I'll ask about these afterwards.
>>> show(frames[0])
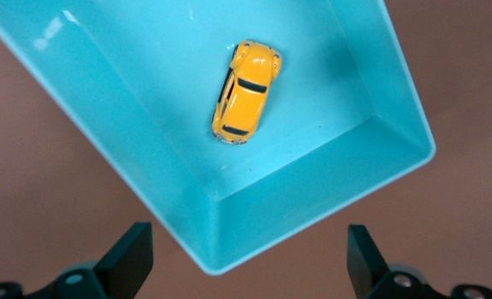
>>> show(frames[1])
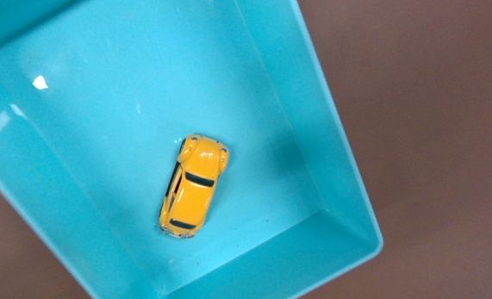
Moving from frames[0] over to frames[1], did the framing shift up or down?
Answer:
Up.
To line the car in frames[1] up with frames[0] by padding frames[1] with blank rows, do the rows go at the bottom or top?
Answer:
Bottom.
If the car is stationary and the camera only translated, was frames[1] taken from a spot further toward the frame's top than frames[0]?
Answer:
Yes.
